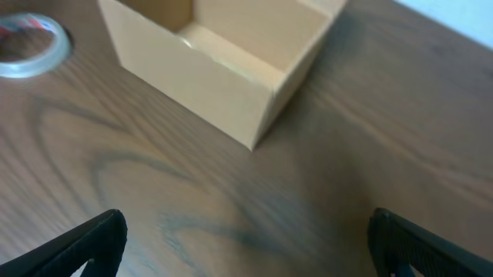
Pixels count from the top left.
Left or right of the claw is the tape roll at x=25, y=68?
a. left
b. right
a.
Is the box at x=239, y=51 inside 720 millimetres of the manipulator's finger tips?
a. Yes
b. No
a.
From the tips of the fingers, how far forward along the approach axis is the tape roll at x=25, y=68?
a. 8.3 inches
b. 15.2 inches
a.
